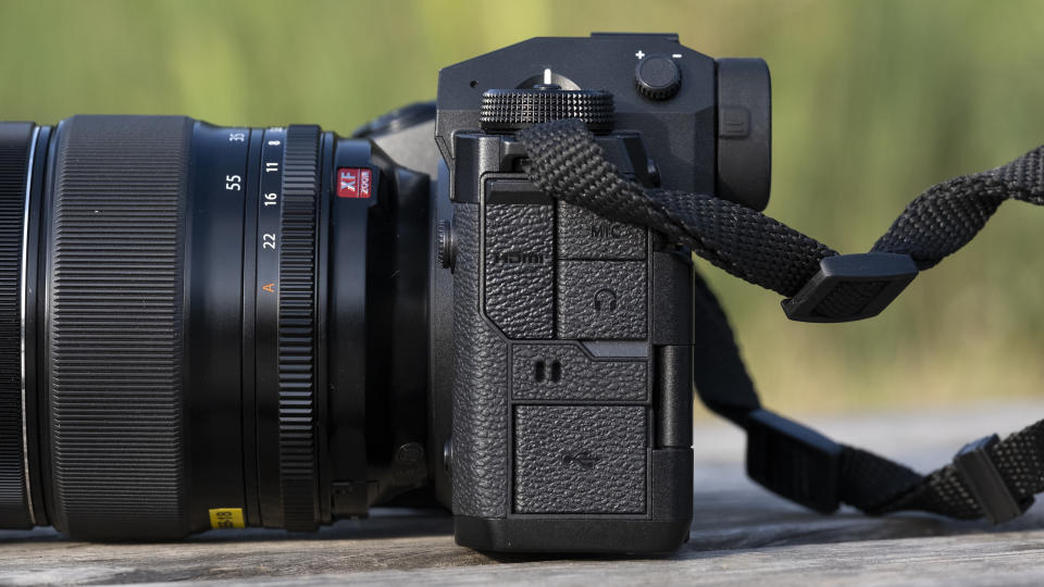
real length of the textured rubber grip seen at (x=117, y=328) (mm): 81
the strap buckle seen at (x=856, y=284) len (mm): 26
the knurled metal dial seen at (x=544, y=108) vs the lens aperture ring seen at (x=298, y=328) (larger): lens aperture ring
